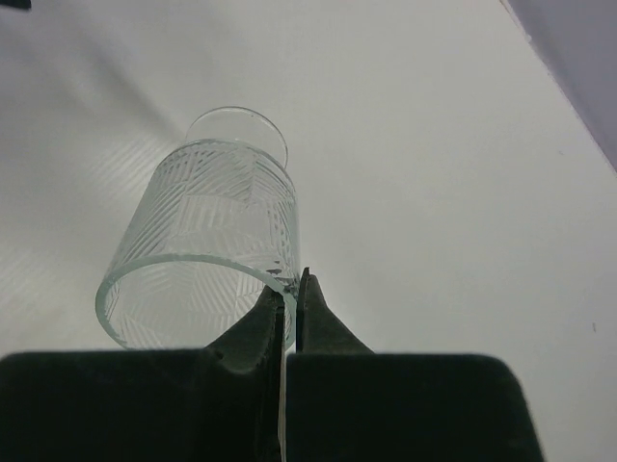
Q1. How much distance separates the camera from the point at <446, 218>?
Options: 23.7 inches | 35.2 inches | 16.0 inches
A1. 16.0 inches

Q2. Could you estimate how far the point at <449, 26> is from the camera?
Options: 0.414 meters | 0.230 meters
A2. 0.414 meters

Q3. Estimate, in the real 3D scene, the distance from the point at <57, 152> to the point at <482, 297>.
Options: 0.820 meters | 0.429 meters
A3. 0.429 meters

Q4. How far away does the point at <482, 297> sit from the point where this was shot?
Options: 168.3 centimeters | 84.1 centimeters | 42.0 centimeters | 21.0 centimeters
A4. 42.0 centimeters

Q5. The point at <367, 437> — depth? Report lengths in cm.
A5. 3.0 centimeters

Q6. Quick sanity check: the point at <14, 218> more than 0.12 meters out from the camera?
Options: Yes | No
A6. Yes

